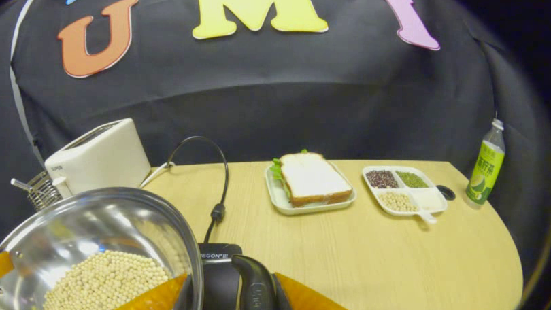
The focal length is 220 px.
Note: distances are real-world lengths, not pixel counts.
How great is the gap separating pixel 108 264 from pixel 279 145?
1.739 ft

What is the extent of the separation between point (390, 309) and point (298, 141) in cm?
51.5

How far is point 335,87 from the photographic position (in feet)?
1.837

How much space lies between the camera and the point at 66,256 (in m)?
0.134

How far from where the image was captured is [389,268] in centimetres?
22.5

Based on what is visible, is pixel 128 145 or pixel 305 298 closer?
pixel 305 298

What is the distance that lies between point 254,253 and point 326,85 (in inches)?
19.65

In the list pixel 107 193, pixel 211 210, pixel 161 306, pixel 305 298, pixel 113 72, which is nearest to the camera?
pixel 161 306

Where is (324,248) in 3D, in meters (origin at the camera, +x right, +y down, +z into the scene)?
(0.073, 0.139, 0.268)

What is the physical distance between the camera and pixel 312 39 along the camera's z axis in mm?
513

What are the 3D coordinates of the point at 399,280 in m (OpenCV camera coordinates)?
(0.174, 0.165, 0.204)

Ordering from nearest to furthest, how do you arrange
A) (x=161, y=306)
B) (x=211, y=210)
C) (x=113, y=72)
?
(x=161, y=306)
(x=211, y=210)
(x=113, y=72)

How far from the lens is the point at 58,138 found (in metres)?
0.439

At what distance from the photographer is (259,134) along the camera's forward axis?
605 millimetres

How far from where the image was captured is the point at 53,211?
0.144m

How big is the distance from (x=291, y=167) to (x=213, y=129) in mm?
290

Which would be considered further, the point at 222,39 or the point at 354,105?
the point at 354,105

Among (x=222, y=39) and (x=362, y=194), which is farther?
(x=222, y=39)

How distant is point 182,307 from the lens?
7.2 centimetres

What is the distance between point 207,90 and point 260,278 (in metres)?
0.549

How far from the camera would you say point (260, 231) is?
0.300m

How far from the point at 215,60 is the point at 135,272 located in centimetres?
56.3

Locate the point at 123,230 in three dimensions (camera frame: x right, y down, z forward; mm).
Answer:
(-155, 84, 172)
